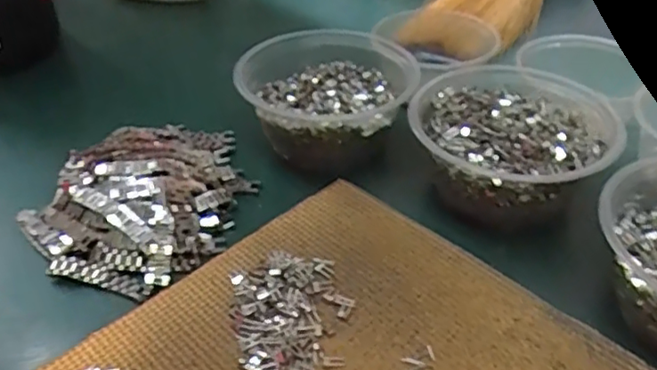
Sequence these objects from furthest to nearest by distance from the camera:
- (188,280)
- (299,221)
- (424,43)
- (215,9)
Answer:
(215,9), (424,43), (299,221), (188,280)

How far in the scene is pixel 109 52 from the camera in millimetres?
564

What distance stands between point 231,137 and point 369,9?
0.33 meters

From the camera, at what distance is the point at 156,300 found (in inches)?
14.20

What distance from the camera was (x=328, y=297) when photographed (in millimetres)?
356

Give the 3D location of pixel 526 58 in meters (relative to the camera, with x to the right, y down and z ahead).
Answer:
(0.155, -0.100, 0.485)

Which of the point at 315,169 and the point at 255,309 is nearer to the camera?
the point at 255,309

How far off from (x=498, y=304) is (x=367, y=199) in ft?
0.39

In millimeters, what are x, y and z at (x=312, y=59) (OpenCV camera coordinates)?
(-13, -104, 510)

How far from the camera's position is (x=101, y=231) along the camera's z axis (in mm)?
395

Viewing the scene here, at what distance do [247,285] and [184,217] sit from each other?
0.07 m

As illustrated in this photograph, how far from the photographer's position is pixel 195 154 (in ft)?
1.47

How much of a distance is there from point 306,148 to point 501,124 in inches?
5.32

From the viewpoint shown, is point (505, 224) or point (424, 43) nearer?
point (505, 224)

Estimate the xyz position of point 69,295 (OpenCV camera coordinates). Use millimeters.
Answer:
(-158, 68, 378)

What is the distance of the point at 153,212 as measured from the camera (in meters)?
0.39

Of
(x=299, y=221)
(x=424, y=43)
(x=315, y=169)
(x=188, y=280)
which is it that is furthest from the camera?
(x=424, y=43)

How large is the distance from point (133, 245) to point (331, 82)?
206 mm

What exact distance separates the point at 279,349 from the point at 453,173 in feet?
0.51

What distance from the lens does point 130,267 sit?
0.38 meters

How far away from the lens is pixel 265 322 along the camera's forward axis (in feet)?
1.11

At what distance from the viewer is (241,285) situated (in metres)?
0.36
